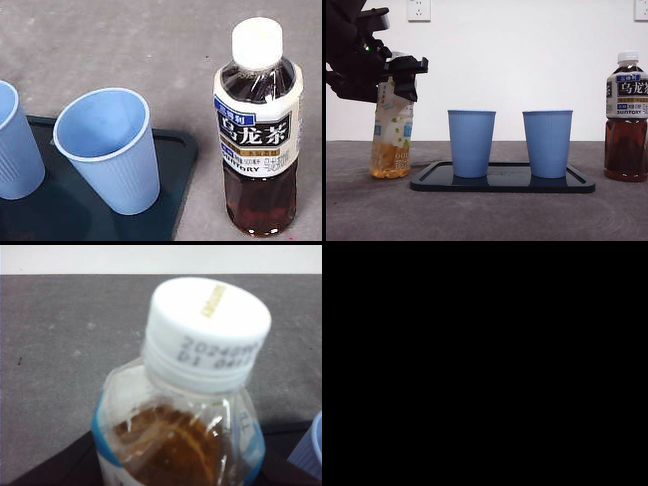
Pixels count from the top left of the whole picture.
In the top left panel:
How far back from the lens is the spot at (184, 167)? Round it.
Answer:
The spot at (184, 167) sits about 46 cm away.
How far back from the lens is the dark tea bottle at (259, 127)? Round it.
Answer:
The dark tea bottle at (259, 127) sits about 29 cm away.
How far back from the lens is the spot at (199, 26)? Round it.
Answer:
The spot at (199, 26) sits about 61 cm away.
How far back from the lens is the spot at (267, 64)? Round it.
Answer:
The spot at (267, 64) sits about 26 cm away.
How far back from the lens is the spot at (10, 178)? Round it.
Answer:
The spot at (10, 178) sits about 44 cm away.
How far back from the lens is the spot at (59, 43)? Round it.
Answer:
The spot at (59, 43) sits about 64 cm away.
